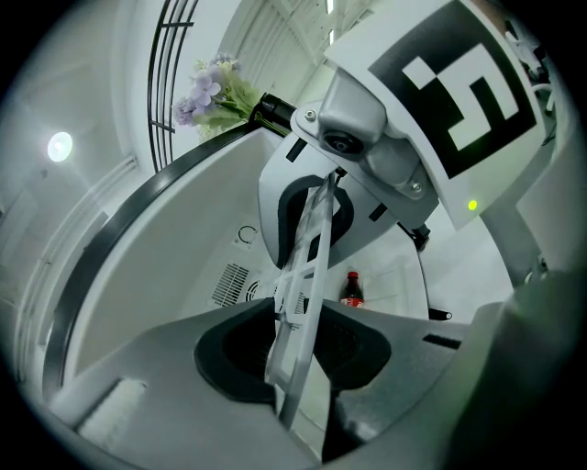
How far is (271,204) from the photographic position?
112 millimetres

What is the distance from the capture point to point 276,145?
20.1 cm

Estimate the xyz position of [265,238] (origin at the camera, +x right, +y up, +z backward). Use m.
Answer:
(-0.024, -0.005, -0.125)

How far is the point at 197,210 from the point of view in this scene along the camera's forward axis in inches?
5.09

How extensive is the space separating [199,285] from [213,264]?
4.8cm

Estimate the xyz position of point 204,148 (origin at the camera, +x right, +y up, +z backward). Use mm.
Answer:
(-90, 88, -116)

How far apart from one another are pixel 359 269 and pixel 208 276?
0.40m

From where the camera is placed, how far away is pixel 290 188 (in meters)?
0.10

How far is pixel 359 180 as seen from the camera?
0.292 feet

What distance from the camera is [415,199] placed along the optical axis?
0.07 m

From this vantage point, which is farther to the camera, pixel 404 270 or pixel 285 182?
pixel 404 270

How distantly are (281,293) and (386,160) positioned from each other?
0.378ft

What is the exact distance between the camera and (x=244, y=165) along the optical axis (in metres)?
0.19

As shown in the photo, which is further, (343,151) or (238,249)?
(238,249)

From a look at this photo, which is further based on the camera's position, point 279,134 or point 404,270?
point 404,270

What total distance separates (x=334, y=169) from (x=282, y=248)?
0.260 feet

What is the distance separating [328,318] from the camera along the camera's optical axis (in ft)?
0.18

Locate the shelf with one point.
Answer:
[304,276]

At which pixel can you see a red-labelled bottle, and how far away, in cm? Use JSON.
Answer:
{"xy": [350, 291], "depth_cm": 33.6}
